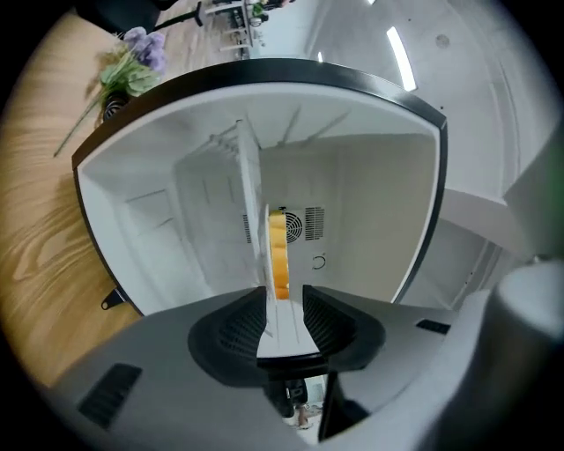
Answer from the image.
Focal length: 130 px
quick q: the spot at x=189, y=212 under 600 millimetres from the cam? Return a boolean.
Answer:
True
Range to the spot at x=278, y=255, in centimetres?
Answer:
15.6 centimetres
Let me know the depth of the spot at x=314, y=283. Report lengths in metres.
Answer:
0.354 metres
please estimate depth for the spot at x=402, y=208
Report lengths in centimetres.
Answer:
13.8 centimetres
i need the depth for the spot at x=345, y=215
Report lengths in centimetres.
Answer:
27.2 centimetres
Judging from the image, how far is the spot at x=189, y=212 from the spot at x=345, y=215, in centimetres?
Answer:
35.0 centimetres
